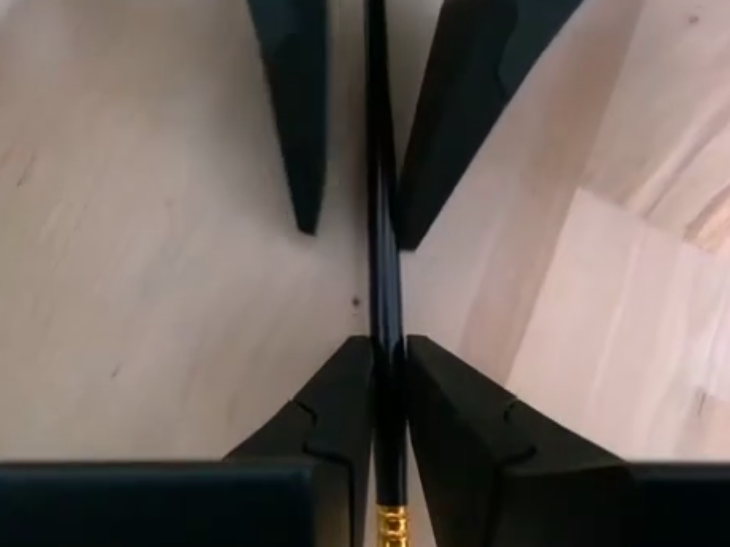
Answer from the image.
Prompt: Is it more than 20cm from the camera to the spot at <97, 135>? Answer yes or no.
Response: no

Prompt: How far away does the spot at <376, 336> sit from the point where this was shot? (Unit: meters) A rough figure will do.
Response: 0.11

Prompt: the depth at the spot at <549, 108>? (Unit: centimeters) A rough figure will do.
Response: 13

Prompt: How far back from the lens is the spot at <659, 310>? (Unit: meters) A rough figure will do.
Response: 0.13

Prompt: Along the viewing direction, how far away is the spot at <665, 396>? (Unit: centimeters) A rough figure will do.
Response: 13

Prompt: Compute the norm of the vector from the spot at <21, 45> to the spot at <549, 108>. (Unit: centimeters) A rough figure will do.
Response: 12

